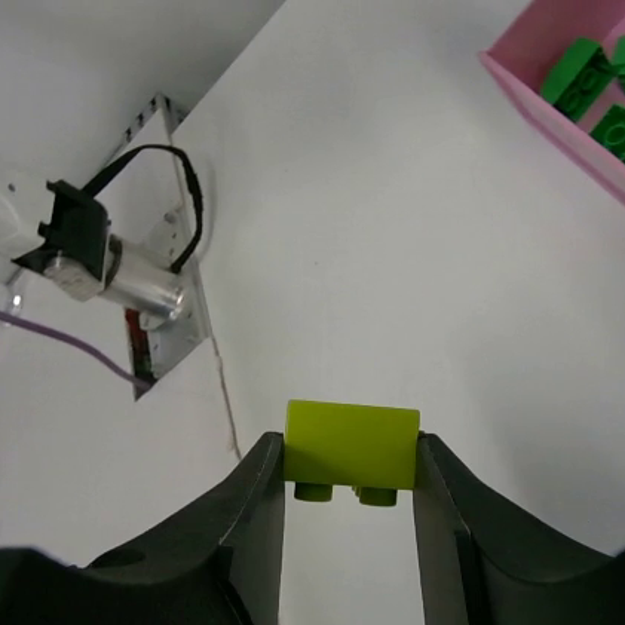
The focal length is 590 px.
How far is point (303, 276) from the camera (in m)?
0.53
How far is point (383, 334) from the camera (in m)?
0.45
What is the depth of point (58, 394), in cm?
75.7
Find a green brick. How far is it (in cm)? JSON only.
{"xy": [582, 73], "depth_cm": 37.0}
